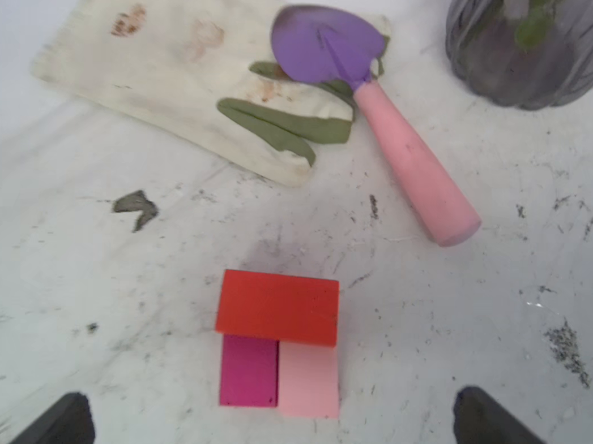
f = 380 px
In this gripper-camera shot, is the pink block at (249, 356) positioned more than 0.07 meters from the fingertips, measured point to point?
Yes.

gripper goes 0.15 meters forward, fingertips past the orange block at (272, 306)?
Yes.

